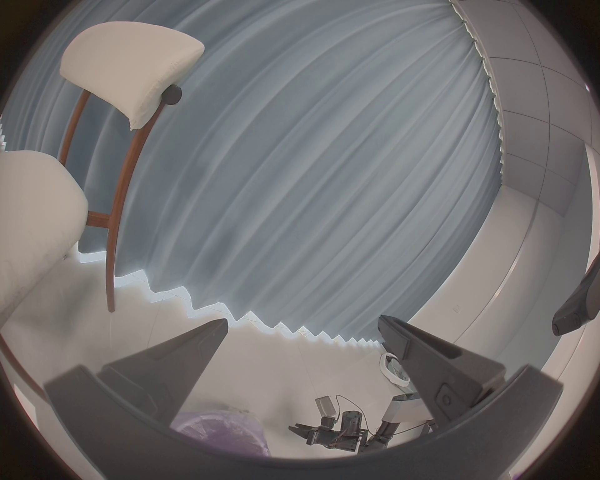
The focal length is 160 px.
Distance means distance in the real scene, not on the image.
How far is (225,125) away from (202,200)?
9.40 inches

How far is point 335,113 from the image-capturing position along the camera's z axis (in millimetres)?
447

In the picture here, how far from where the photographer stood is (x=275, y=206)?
1.683ft

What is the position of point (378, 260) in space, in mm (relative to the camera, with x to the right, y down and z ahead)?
(458, 113, 894)

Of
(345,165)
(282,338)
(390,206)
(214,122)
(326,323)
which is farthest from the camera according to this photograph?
(326,323)

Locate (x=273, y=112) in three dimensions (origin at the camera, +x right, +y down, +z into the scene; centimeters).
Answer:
(-7.9, -38.1, 39.8)

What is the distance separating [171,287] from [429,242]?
5.126 ft

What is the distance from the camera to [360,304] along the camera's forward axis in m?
1.048

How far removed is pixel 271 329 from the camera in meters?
0.895

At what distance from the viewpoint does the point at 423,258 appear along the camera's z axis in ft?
3.385

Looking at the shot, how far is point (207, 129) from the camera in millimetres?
403

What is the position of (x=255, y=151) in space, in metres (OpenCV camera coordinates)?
(-0.141, -0.284, 0.463)

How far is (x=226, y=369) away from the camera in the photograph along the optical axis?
0.513m

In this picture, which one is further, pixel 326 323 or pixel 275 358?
pixel 326 323

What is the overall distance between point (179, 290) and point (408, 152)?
127.1 centimetres

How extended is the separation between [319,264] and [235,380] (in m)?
0.632

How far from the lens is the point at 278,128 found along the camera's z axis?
44.9cm

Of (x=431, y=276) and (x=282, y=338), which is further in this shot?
(x=431, y=276)

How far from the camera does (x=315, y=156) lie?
473mm

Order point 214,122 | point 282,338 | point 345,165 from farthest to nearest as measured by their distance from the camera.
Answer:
point 282,338 > point 345,165 > point 214,122

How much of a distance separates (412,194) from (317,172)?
1.760 ft

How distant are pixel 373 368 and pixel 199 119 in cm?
202.5

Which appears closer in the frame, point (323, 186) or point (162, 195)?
point (162, 195)
